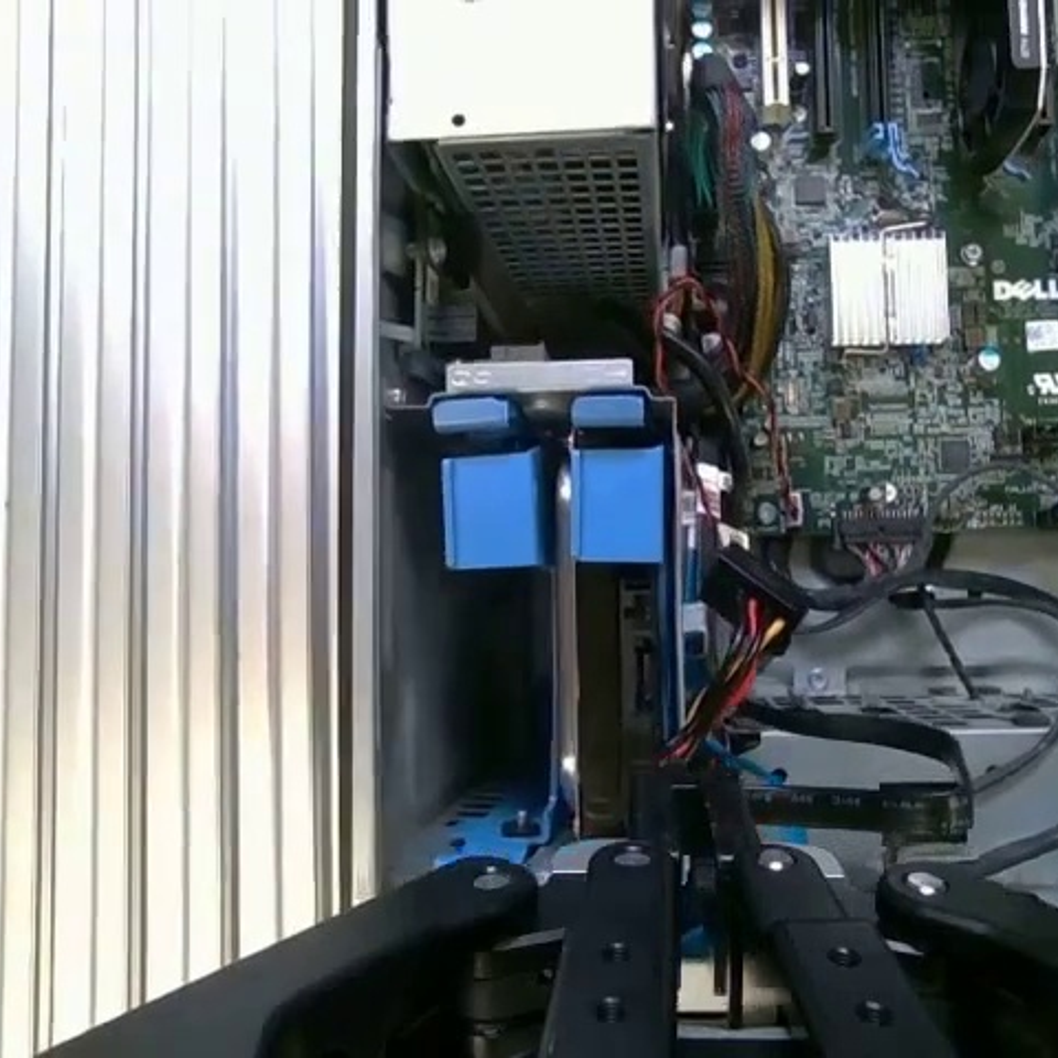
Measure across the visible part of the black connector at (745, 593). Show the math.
Actual size ≈ 2.3 cm
Edges: (710, 570), (797, 627)
Size in the image = √((797 − 710)² + (627 − 570)²) = 104 px
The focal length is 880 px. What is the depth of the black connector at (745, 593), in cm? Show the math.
Depth = focal length × actual size / size in the image = 880 × 2.3 / 104 = 19.5 cm
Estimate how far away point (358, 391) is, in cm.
19.4
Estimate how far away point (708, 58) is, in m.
0.282
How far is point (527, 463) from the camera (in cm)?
20.4
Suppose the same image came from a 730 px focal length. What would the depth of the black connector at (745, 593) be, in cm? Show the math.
Depth = focal length × actual size / size in the image = 730 × 2.3 / 104 = 16.1 cm
